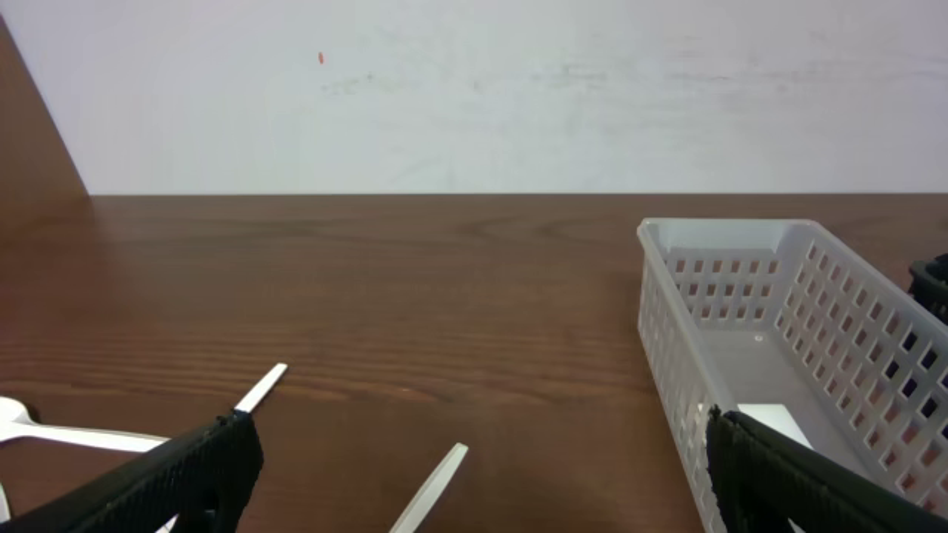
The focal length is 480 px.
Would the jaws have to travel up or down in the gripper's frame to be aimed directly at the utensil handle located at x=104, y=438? Down.
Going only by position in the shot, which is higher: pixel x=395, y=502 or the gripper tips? The gripper tips.
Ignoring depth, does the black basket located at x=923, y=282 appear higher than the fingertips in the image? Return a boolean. True.
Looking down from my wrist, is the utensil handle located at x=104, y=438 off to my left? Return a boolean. True
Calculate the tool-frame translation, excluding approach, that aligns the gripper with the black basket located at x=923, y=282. Right by 265 mm; down by 60 mm.
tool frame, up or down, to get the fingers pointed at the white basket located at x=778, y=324 Down.
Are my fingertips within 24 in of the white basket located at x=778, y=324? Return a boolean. True
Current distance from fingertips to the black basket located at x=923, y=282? Approximately 326 mm.
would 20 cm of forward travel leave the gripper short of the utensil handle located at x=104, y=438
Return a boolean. False
